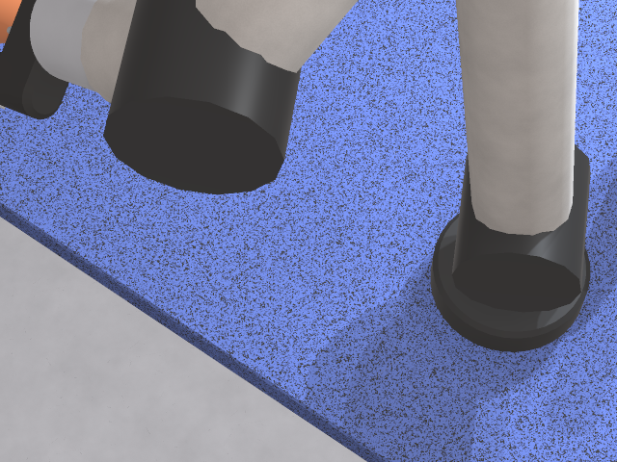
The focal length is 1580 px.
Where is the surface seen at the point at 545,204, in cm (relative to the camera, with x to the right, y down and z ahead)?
(16.8, -1.9, 112.7)

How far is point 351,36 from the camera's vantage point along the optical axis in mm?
1428

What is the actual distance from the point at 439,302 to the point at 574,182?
0.16m

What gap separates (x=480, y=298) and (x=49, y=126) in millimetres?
418

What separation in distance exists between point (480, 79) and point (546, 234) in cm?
19.9

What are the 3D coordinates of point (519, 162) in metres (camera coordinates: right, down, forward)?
(0.142, -0.047, 1.071)

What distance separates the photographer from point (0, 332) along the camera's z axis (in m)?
2.13

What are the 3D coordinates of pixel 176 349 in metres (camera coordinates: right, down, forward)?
(-0.176, 0.159, 2.121)

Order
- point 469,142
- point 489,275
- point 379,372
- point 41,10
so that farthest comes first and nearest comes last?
point 379,372, point 489,275, point 469,142, point 41,10

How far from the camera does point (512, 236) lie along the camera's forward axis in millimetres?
1158

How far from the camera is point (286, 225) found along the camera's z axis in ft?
4.39

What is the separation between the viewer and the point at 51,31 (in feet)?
2.99

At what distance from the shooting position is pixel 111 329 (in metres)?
2.13

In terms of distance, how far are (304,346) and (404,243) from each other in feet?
0.41

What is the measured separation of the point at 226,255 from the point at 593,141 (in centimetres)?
33.6

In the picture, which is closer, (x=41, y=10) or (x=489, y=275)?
(x=41, y=10)

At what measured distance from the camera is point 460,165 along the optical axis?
4.478 feet

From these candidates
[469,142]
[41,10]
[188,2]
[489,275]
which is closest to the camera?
[188,2]

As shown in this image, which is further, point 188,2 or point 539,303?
point 539,303

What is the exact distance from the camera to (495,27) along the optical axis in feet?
3.10

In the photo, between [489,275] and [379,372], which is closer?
[489,275]

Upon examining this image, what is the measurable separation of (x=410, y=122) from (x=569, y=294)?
26.0 cm

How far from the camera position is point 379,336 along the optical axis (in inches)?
50.73
